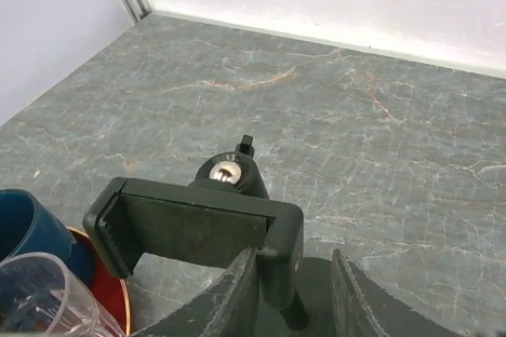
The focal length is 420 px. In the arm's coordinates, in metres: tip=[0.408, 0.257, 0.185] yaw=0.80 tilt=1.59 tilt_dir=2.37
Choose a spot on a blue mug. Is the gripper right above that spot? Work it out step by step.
Blue mug: at (4, 225)
Going straight down, the gripper lands at: (296, 260)
Offset right in the picture ≈ -0.269 m
Offset up in the picture ≈ 0.136 m
Picture right, in the arm's axes = (cos(yaw), sin(yaw)) = (cos(0.80), sin(0.80)) = (0.697, 0.717)
Picture up, in the arm's axes = (-sin(yaw), cos(yaw)) = (-0.717, 0.697)
Move = offset right × picture right + offset up × picture up = -0.269 × (0.697, 0.717) + 0.136 × (-0.717, 0.697) = (-0.285, -0.098) m
New position = tip + move = (0.408, 0.257) + (-0.285, -0.098) = (0.123, 0.159) m
Distance to move = √((-0.285)² + (-0.098)²) = 0.301 m
Lined up (within 0.02 m)? 0.301 ≥ 0.02, so no
